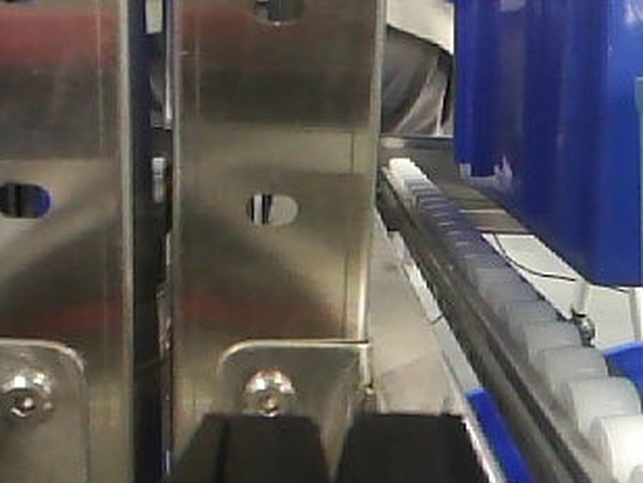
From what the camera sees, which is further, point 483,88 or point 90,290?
point 483,88

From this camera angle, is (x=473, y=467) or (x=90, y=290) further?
(x=90, y=290)

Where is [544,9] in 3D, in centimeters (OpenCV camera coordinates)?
(12.3, -12.9, 56.5)

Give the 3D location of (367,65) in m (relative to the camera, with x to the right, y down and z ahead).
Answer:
(0.010, -0.040, 0.234)

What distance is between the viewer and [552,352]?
0.424 meters

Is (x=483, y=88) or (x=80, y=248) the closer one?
(x=80, y=248)

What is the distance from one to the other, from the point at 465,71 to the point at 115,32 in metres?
0.624

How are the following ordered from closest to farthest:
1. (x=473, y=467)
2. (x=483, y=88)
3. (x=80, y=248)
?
(x=473, y=467)
(x=80, y=248)
(x=483, y=88)

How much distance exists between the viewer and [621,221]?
0.495 meters

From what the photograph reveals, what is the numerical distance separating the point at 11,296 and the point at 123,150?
0.152ft

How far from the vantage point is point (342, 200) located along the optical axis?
9.69 inches

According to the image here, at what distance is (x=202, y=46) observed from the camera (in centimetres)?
23.0

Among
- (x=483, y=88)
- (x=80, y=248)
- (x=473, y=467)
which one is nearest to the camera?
(x=473, y=467)

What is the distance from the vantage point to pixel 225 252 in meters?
0.250

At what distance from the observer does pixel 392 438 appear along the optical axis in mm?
109

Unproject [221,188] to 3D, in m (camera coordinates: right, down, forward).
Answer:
(-0.024, -0.013, 0.243)

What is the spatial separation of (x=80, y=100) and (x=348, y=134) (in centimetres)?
6.2

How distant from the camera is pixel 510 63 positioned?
2.140ft

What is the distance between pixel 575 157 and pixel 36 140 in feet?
1.161

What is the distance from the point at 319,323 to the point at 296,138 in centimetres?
5.2

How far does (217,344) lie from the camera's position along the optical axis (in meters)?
0.260

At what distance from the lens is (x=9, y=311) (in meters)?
0.247
